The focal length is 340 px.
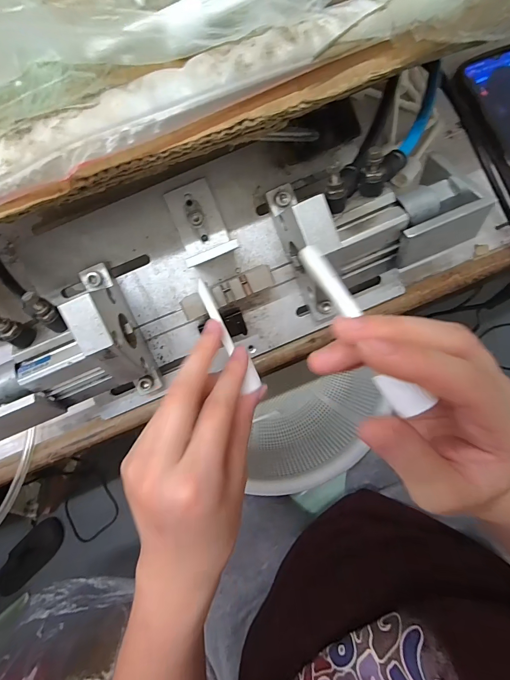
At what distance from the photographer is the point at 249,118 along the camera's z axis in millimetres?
165

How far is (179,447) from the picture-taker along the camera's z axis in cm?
17.9

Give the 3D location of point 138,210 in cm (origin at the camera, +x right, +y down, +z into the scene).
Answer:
(-9.4, -10.4, 24.9)

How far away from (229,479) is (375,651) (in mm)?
171

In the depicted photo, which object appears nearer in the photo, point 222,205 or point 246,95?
point 246,95

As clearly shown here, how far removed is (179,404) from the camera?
0.601 feet

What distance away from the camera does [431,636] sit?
23.7cm

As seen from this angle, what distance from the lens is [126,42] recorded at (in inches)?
5.88

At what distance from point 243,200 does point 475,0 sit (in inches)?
6.47

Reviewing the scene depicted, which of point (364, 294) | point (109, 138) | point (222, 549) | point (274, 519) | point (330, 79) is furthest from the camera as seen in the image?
point (274, 519)

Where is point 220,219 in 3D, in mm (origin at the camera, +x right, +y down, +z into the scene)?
(-29, -97, 254)

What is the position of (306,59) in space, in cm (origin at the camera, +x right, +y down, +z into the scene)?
(2.4, -13.8, 15.2)

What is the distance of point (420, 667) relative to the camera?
0.767ft

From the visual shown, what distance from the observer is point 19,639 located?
57.8cm

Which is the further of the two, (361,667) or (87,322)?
(361,667)

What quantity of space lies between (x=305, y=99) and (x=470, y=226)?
0.146 m

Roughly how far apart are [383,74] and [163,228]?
172mm

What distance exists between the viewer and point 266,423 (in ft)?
1.873

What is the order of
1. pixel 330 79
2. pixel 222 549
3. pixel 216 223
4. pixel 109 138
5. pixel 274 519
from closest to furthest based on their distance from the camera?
pixel 109 138 < pixel 330 79 < pixel 222 549 < pixel 216 223 < pixel 274 519

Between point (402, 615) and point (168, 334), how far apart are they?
26.3 centimetres

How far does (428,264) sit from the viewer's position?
0.307 metres

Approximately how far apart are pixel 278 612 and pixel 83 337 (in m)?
0.341

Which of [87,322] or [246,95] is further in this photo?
[87,322]
